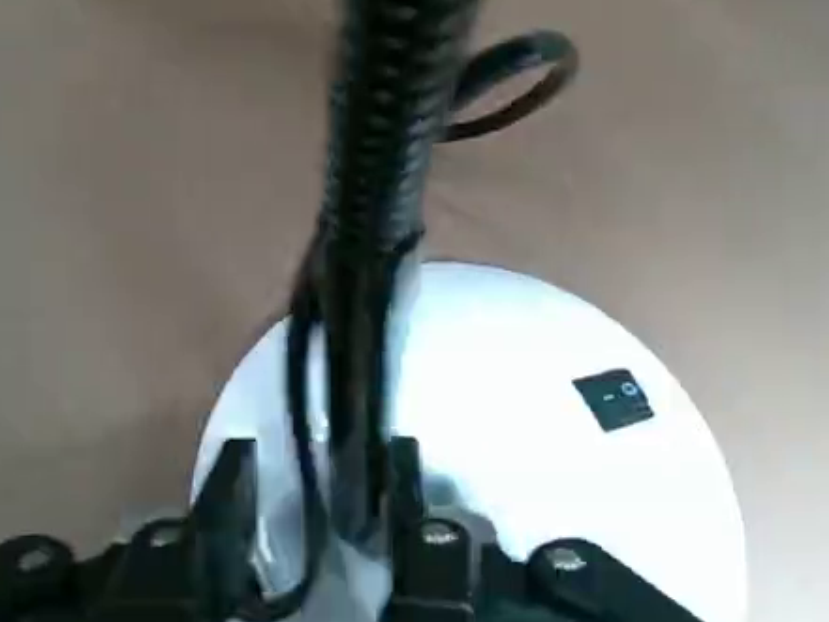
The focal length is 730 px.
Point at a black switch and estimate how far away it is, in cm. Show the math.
Pixel: (613, 395)
Edge pixels: (605, 372), (623, 428)
Apparent size = √((623 - 605)² + (428 - 372)²) = 59 px
Physical size ≈ 1.5 cm
Depth = focal length · physical size / apparent size = 730 · 1.5 / 59 = 18.6 cm
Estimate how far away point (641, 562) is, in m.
0.175
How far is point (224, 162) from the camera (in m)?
0.263
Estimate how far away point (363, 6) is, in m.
0.067
